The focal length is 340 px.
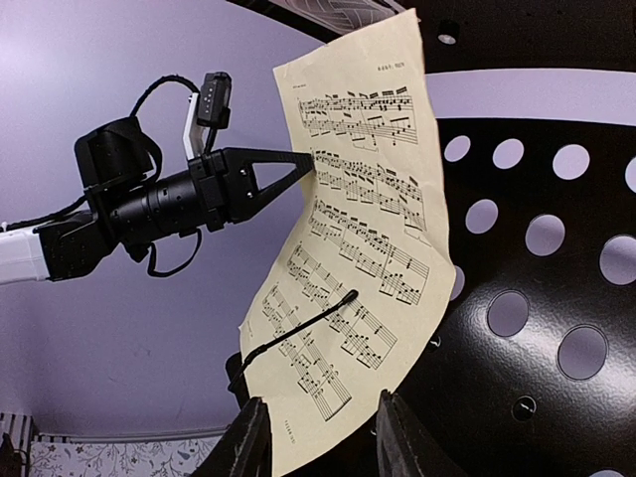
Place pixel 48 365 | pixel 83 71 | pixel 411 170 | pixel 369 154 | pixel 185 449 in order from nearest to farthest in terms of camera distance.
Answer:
1. pixel 411 170
2. pixel 369 154
3. pixel 83 71
4. pixel 48 365
5. pixel 185 449

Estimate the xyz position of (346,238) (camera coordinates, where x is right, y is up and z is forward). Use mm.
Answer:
(21, -1, 267)

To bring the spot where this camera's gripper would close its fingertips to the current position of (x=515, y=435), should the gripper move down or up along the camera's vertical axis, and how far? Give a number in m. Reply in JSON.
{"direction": "down", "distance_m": 0.033}

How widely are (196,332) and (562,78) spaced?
2.852 feet

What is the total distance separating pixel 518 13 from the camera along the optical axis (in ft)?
8.25

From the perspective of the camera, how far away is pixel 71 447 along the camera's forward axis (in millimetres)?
482

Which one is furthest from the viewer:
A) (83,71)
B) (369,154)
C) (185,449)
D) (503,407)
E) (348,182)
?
(185,449)

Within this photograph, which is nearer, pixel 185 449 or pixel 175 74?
pixel 175 74

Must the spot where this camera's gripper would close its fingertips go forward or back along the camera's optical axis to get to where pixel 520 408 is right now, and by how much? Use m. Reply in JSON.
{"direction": "forward", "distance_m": 0.022}

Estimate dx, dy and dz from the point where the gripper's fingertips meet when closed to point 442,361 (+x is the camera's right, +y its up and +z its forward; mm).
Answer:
(63, -12, 67)

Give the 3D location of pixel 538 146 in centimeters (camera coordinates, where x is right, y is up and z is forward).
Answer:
(12.3, 5.1, 16.0)

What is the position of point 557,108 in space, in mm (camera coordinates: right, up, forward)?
(389, 209, 431)

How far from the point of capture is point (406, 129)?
17.8 cm

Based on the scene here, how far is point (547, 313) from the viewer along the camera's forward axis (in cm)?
12.5

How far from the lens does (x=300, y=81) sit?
26.5 cm

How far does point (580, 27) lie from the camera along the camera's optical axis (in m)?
2.18

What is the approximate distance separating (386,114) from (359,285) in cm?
11.6

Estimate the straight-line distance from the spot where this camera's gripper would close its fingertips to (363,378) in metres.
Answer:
0.11

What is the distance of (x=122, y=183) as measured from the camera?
283 mm

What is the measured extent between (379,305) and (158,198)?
0.22 meters

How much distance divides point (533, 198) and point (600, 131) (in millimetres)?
54

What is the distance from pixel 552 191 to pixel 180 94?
0.59 m

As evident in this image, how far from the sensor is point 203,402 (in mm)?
746

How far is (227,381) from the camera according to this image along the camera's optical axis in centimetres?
76.7

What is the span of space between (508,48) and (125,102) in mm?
3959

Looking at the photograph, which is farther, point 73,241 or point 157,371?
point 157,371

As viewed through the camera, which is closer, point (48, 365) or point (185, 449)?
point (48, 365)
